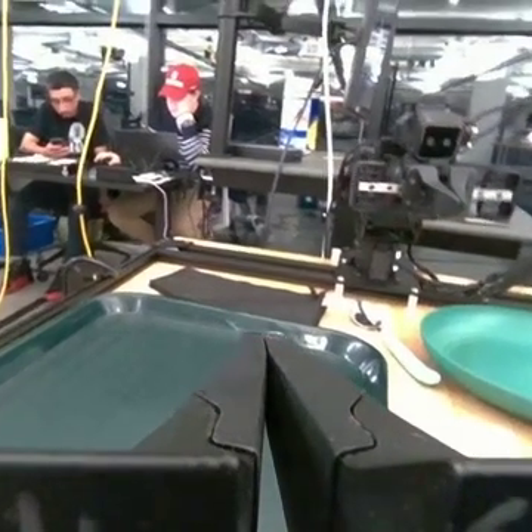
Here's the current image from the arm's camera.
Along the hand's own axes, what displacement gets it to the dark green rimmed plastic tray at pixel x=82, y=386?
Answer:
12.9 cm left; 20.0 cm down; 28.9 cm forward.
